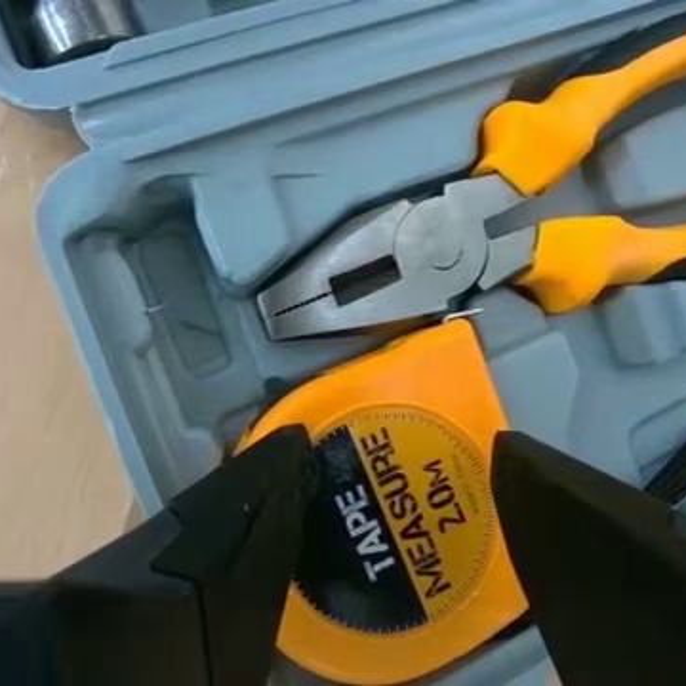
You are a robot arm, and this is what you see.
How far away does the orange tape measure at column 393, row 505 sit from the point where this was shot? Use m. A rough figure will do.
Its depth is about 0.10 m.
